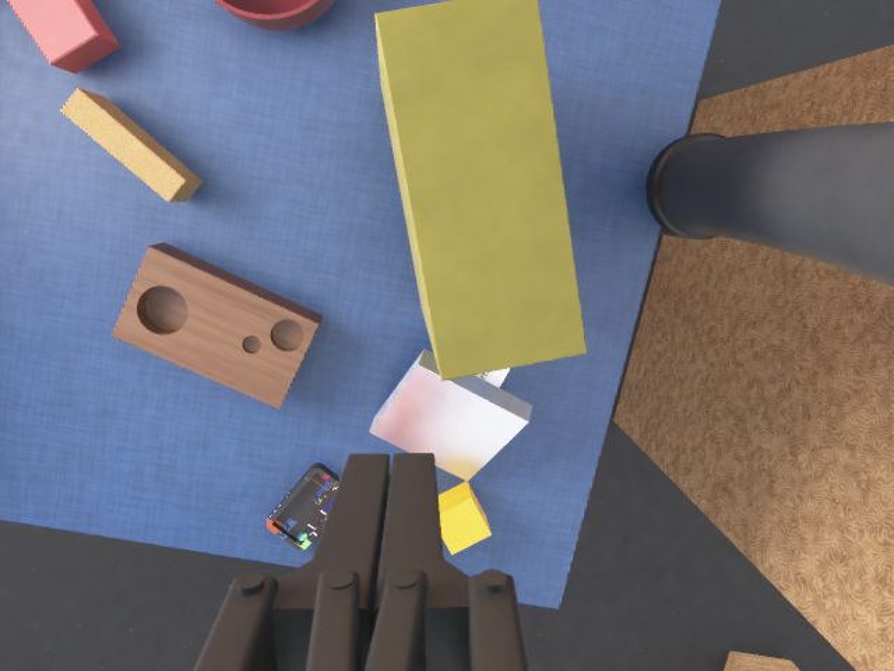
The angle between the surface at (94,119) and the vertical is 90 deg.
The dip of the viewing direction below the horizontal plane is 78 deg.
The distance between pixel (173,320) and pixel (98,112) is 170 millimeters.
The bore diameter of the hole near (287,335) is 27 millimeters.
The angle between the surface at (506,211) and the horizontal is 0 deg.
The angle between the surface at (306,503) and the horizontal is 0 deg.
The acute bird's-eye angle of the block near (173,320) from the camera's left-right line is 26 deg.
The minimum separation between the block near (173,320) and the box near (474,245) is 85 millimeters.
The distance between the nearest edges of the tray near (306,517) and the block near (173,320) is 68 millimeters.
